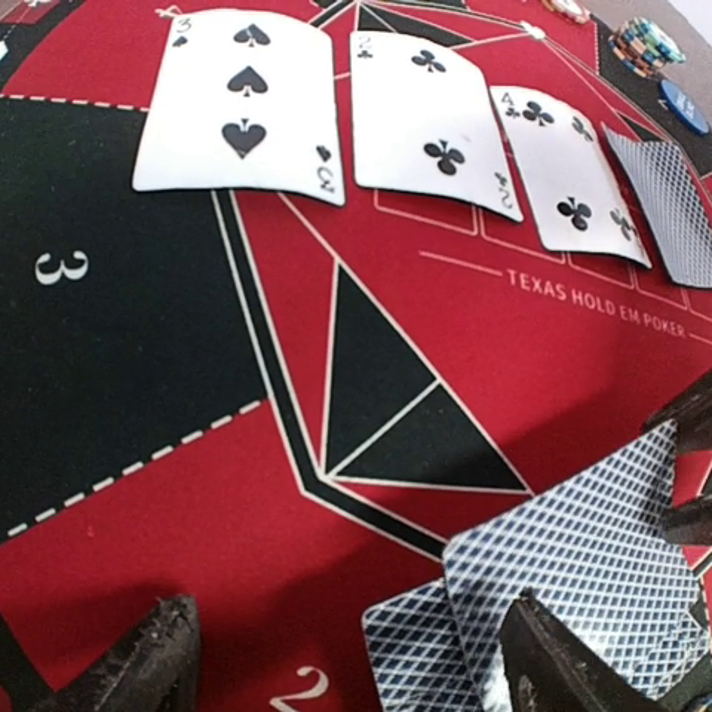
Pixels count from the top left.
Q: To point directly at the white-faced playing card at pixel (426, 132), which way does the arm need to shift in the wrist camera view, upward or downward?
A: up
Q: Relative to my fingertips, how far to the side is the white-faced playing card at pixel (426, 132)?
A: right by 0.024 metres
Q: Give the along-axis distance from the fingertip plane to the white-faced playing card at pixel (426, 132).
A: 0.111 metres
